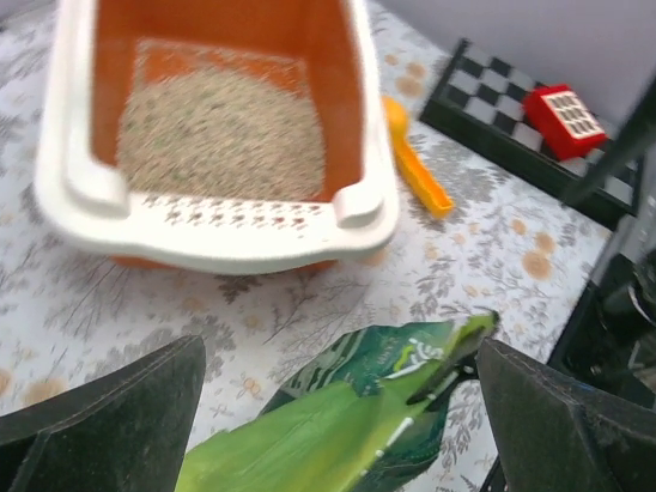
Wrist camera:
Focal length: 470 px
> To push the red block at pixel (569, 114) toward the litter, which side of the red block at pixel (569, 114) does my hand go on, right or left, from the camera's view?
right
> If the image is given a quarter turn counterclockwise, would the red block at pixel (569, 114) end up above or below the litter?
above
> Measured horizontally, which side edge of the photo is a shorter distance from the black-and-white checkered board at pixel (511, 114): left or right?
right
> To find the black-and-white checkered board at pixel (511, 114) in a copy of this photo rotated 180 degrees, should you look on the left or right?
left
